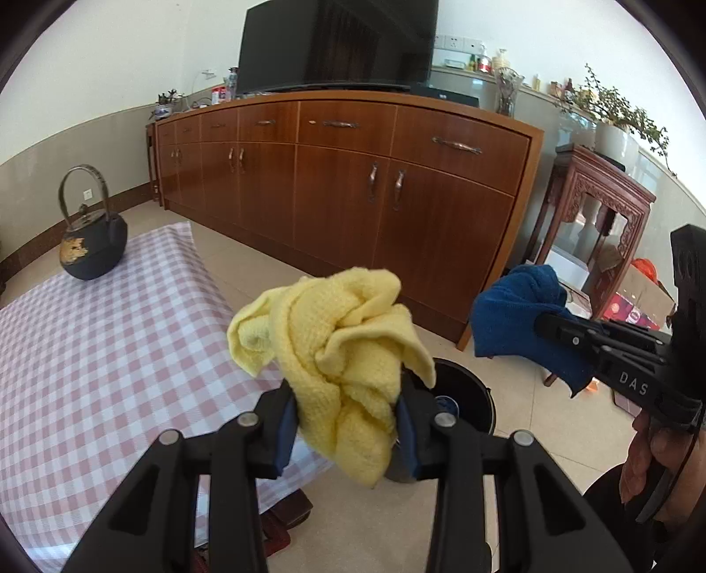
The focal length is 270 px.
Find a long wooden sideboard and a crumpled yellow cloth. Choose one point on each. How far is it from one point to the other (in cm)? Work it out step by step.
Long wooden sideboard: pixel (353, 185), depth: about 84.2 cm
Crumpled yellow cloth: pixel (340, 348), depth: about 9.3 cm
Gap across the image: about 40.0 cm
Depth gap = 84.2 - 9.3 = 74.9 cm
Total distance = sqrt(gap across the image^2 + depth gap^2) = sqrt(40.0^2 + 74.9^2) = 84.9 cm
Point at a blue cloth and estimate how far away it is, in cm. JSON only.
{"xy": [512, 322], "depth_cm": 15.6}
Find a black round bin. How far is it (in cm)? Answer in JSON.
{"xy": [463, 392], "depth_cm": 53.4}
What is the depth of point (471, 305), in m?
0.811
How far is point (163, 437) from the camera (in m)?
0.057
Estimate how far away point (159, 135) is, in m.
1.381
